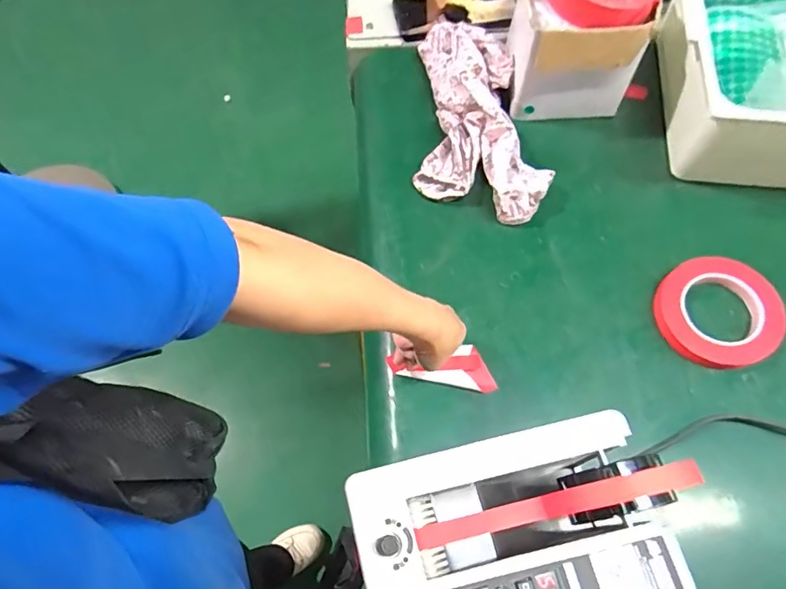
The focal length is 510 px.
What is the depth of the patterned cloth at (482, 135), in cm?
61.6
